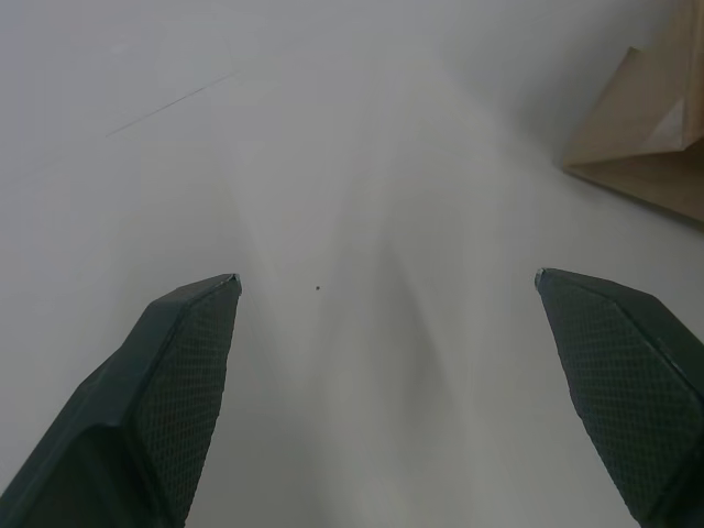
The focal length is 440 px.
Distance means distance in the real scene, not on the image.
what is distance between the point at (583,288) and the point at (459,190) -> roughly 10.7 centimeters
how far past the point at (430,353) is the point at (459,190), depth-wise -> Approximately 3.0 centimeters.
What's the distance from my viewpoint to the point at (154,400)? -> Looks like 6.0 centimeters.
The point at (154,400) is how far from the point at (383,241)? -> 12.7 centimeters
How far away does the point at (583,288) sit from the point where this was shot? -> About 8.2 centimeters from the camera.
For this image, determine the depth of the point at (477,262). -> 16.6 centimeters or so.
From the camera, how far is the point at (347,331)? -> About 16.1 centimeters.
